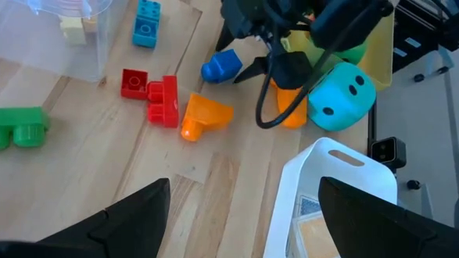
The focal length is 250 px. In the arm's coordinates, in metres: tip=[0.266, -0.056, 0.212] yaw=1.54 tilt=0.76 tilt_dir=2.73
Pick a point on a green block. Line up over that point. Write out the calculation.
Green block: at (20, 121)
Where the gripper would land: (171, 217)
Offset right in the picture ~ -0.169 m
Offset up in the picture ~ 0.091 m
Picture right, in the arm's axes = (cos(yaw), sin(yaw)) = (cos(1.54), sin(1.54)) = (0.031, 1.000)
Picture up, in the arm's axes = (-sin(yaw), cos(yaw)) = (-1.000, 0.031)
Move = offset right * picture right + offset up * picture up = -0.169 * (0.031, 1.000) + 0.091 * (-1.000, 0.031) = (-0.096, -0.166) m
Target = tip + move = (0.266, -0.056) + (-0.096, -0.166) = (0.170, -0.222) m
Length of the move = sqrt((-0.096)**2 + (-0.166)**2) = 0.192 m
Lined up to begin with (within 0.02 m)? 0.192 >= 0.02, so no
